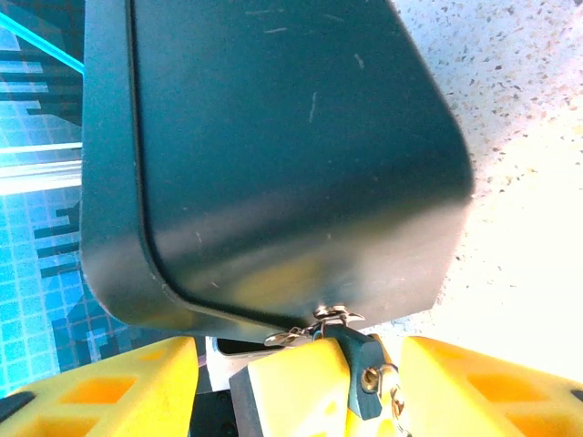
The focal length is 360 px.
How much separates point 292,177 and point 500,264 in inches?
6.12

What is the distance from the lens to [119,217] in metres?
0.075

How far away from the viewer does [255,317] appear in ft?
0.359

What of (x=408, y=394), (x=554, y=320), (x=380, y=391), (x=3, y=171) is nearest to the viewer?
(x=408, y=394)

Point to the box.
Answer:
(274, 155)

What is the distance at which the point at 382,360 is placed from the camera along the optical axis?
4.45 inches

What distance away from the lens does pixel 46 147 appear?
2.345ft

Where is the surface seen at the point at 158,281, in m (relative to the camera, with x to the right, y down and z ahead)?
(-0.029, 0.013, 0.076)

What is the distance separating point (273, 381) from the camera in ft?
0.396

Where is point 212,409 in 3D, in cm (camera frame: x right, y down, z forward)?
(-3.7, 8.6, 16.3)

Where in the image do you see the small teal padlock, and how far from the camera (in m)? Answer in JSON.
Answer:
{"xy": [363, 369], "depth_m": 0.110}

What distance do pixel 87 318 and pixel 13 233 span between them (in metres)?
0.232

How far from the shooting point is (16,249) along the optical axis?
2.339ft

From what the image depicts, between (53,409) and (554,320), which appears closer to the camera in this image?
(53,409)

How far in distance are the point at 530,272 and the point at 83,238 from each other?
186 mm

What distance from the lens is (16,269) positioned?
0.702 meters

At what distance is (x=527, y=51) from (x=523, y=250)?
90mm

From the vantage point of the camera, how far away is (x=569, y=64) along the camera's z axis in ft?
0.463

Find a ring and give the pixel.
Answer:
[387, 375]

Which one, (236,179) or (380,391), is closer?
(236,179)
